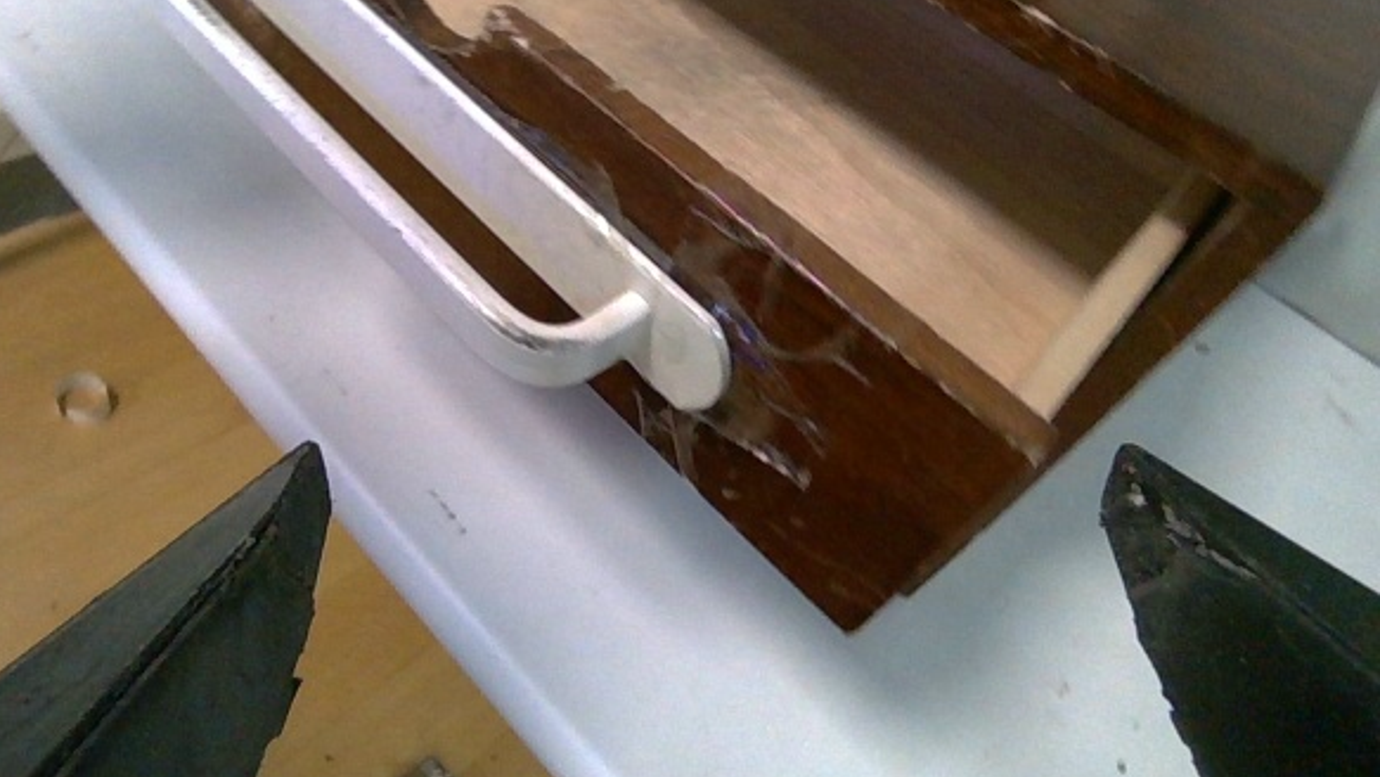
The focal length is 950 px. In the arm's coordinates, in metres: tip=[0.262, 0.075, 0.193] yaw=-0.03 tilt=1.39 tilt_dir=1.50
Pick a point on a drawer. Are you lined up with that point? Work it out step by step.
Drawer: at (945, 228)
Going straight down, the gripper lands: below the image
Gap right in the image ≈ 0.115 m
Gap up in the image ≈ 0.172 m
Image right, in the arm's axes = (cos(yaw), sin(yaw)) = (cos(-0.03), sin(-0.03)) = (1.000, -0.030)
Image up, in the arm's axes = (-sin(yaw), cos(yaw)) = (0.030, 1.000)
Move = gap right × image right + gap up × image up = 0.115 × (1.000, -0.030) + 0.172 × (0.030, 1.000) = (0.120, 0.169) m
New position = tip + move = (0.262, 0.075) + (0.120, 0.169) = (0.382, 0.244) m
Length of the move = √(0.120² + 0.169²) = 0.207 m
Lined up (within 0.02 m)? 0.207 ≥ 0.02, so no
